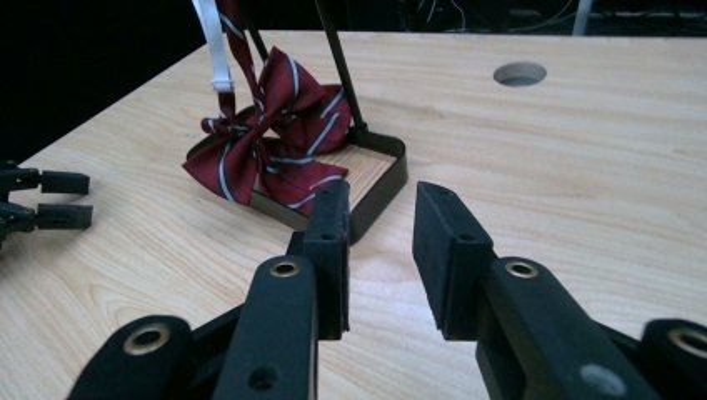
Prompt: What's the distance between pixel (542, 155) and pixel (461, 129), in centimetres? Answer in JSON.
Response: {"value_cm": 7.4}

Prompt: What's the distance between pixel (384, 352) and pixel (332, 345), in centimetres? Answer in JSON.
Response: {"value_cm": 3.1}

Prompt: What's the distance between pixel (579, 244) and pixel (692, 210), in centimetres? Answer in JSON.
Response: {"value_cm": 7.2}

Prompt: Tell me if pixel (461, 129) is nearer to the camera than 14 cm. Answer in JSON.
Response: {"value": false}

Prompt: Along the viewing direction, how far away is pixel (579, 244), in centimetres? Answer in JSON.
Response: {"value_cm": 22.3}

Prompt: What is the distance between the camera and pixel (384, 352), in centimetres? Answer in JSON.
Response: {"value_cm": 20.5}

